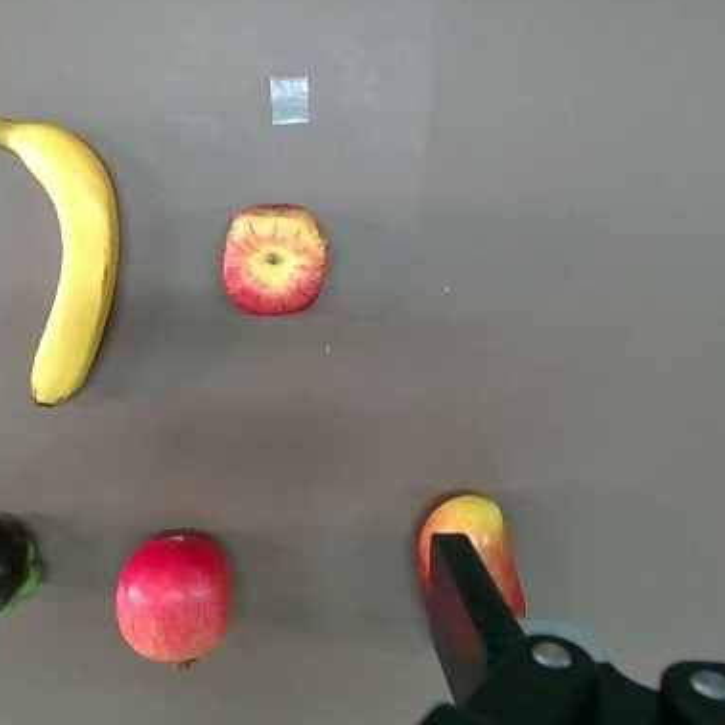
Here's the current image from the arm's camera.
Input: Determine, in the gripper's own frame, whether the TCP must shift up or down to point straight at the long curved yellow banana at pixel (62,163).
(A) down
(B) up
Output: B
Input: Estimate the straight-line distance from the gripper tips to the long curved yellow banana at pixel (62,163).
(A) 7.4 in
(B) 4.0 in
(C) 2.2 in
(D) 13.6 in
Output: D
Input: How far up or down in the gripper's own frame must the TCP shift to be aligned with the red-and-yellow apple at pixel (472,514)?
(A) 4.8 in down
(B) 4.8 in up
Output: A
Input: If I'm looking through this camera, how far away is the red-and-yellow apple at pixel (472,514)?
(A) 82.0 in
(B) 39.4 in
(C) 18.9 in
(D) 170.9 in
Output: C
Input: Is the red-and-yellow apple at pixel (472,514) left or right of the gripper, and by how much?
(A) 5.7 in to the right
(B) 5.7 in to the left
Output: A
